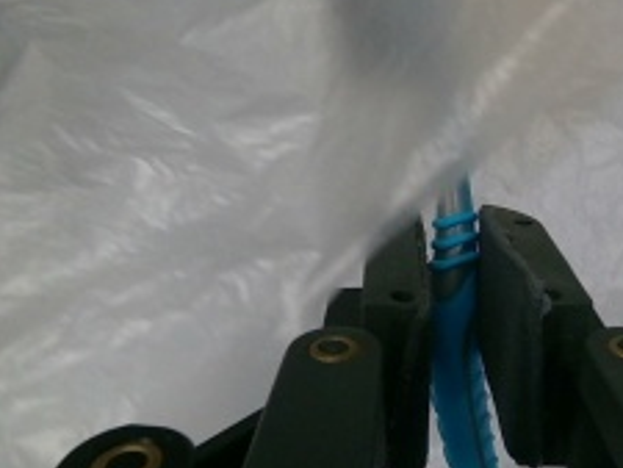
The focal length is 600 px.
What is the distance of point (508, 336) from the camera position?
84mm

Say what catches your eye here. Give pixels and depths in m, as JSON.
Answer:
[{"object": "bag", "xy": [139, 198], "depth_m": 0.232}, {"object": "blue toothbrush", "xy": [463, 430], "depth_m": 0.092}]

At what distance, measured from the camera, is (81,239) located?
0.23 meters

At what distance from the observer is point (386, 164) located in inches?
8.19

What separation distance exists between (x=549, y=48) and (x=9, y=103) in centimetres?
21.7

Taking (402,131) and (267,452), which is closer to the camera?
(267,452)

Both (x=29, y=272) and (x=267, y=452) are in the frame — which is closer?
(x=267, y=452)

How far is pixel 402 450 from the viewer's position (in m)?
0.08

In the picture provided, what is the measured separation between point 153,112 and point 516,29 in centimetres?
14.1

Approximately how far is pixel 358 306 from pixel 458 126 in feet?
0.44

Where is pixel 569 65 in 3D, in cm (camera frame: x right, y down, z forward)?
(9.2, -6.1, 20.4)

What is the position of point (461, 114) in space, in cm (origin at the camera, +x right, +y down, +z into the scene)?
(5.3, -4.2, 20.8)

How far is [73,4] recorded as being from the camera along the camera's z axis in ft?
0.92

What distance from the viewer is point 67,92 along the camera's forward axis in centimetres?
26.1

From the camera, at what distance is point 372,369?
0.07 meters

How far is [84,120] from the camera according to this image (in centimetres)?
25.3

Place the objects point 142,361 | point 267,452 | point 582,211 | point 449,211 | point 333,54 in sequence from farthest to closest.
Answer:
point 333,54 → point 142,361 → point 582,211 → point 449,211 → point 267,452

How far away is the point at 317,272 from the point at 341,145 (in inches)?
1.88
